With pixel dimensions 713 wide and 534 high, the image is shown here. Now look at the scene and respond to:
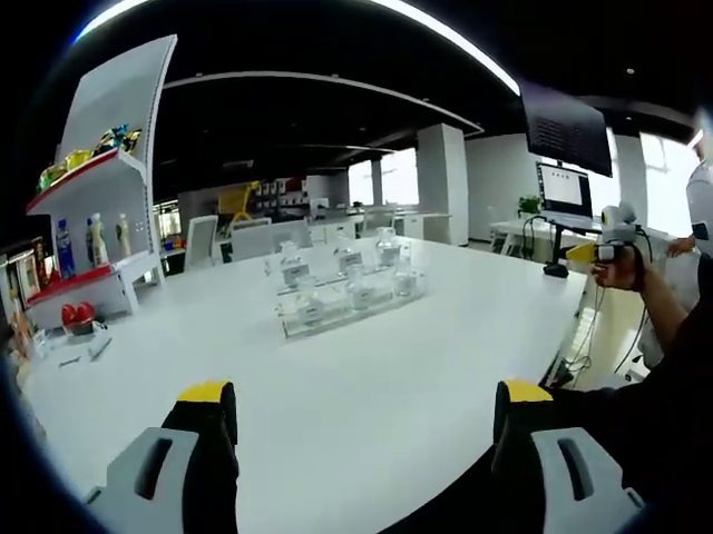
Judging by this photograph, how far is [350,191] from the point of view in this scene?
20.280 feet

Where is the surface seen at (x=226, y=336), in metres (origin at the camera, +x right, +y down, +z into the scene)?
(-0.270, 0.129, 0.395)

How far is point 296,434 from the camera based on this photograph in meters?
0.200

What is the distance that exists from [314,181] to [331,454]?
6305mm

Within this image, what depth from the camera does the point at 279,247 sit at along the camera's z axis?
49.27 inches

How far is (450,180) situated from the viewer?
404.4cm

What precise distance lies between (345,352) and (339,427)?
147 millimetres

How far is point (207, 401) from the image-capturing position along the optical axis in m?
0.073

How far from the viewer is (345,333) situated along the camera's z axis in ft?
1.341

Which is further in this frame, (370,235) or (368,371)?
(370,235)

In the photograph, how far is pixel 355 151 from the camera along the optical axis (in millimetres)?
5727

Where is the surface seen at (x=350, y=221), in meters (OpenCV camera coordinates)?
(-0.169, -0.609, 2.879)

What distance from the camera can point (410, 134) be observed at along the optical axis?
179.93 inches

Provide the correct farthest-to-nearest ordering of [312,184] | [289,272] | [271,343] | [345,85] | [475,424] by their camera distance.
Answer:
[312,184]
[345,85]
[289,272]
[271,343]
[475,424]

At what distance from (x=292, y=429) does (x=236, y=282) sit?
66.0 centimetres

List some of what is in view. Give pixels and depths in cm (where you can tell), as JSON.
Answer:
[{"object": "small clear bottles", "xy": [360, 296]}, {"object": "white worktop", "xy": [367, 411], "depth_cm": 23.4}]

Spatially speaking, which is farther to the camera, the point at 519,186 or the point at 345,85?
the point at 519,186

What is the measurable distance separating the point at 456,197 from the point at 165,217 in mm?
6470
